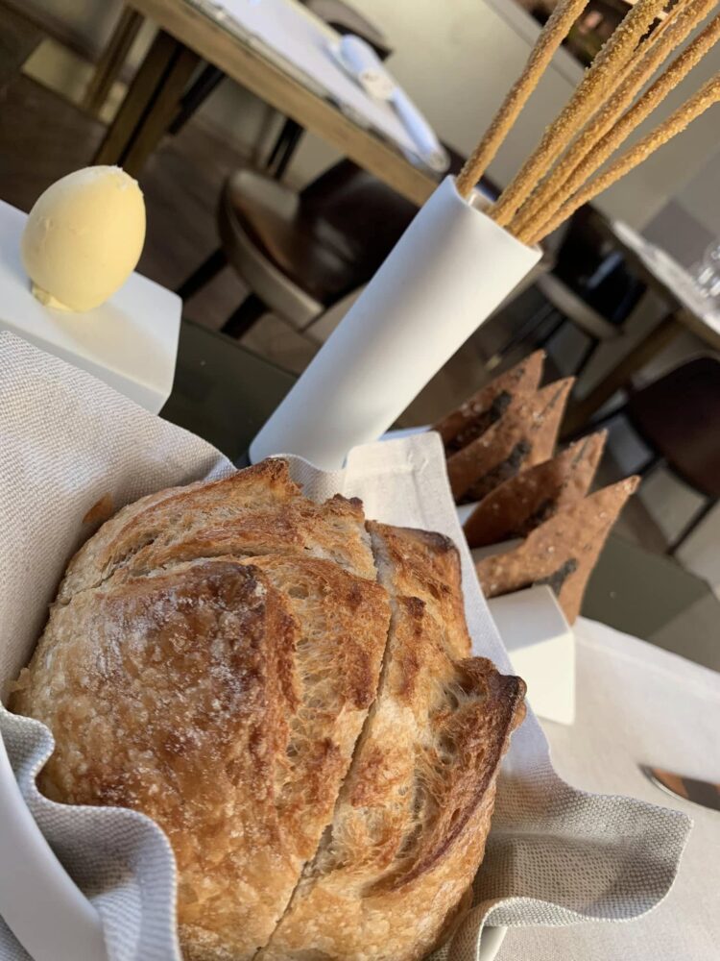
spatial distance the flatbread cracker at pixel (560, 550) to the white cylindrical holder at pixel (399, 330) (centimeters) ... 12.2
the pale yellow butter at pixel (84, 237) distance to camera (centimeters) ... 46.4
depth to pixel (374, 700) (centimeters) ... 38.0
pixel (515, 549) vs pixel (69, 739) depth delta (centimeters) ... 16.4
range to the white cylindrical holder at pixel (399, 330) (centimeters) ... 47.7
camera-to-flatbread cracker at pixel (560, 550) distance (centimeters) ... 53.3
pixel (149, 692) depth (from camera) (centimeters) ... 36.1
